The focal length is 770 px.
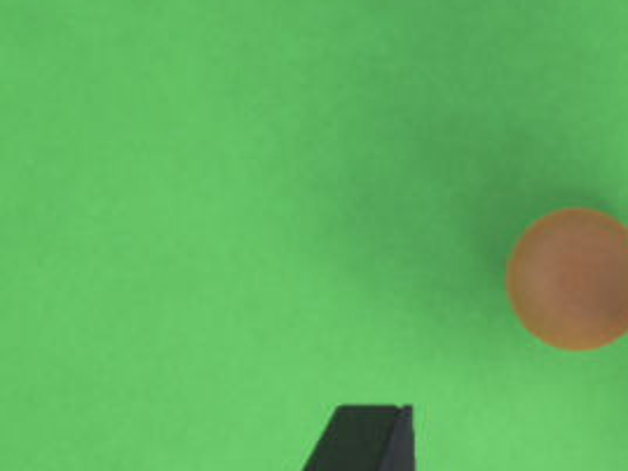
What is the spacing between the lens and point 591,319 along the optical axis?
0.183 meters

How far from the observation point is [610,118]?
0.221 m

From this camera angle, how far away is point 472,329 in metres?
0.225

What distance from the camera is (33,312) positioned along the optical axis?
25.4cm

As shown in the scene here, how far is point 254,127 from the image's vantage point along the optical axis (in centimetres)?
24.5

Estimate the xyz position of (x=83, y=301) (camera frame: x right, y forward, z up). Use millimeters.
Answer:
(-62, 251, -20)

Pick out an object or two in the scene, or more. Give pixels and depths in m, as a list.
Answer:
- ball (577, 280): 0.182 m

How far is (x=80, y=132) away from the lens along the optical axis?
25.6cm

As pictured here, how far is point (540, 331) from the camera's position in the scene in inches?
7.61

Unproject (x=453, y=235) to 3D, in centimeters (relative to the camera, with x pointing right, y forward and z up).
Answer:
(4.2, 22.9, 0.0)

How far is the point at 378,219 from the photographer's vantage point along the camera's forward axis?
234 millimetres
